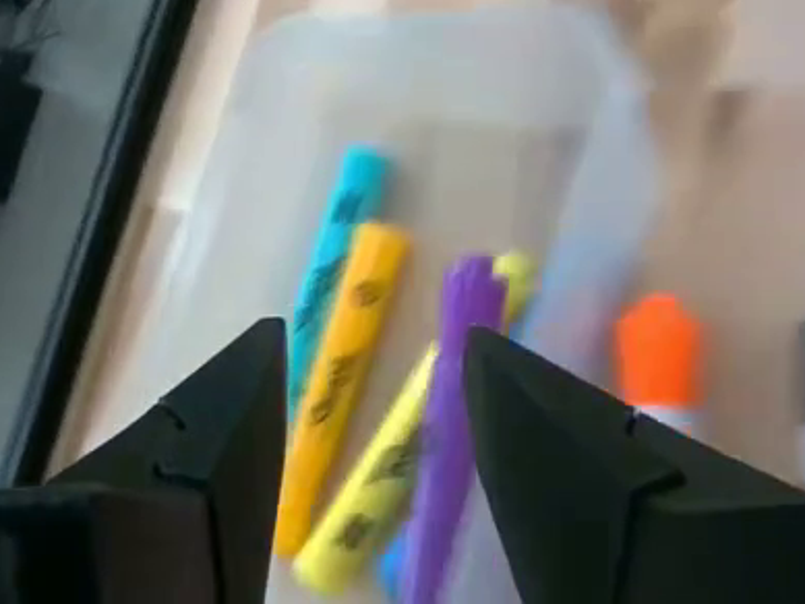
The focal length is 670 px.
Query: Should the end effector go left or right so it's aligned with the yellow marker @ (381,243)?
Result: right
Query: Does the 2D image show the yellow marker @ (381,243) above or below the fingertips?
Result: above
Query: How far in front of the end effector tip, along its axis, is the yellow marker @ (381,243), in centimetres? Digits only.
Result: 12.3
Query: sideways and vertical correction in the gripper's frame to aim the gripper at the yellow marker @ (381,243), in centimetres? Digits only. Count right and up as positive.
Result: [1.2, -2.6]
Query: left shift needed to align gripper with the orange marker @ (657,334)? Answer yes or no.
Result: no
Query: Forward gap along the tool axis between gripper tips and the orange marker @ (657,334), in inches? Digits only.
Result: 2.2
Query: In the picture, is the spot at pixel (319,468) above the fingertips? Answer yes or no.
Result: no
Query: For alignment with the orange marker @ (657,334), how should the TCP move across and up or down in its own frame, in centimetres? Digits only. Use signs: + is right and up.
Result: [7.6, -2.6]
